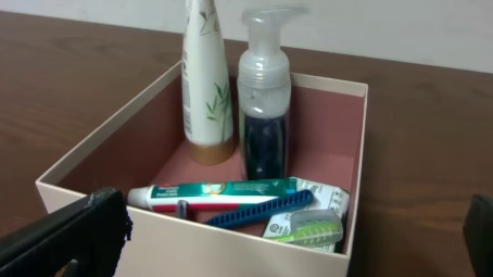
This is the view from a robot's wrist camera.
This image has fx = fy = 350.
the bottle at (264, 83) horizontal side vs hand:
left
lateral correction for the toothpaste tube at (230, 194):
left
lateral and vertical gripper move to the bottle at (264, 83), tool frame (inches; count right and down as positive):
[-0.8, 1.4]
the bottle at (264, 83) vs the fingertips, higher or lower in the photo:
higher
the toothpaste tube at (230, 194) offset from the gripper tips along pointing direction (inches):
5.7
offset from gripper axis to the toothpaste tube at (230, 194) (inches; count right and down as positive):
[-1.9, 4.6]
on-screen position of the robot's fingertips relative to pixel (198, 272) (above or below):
above
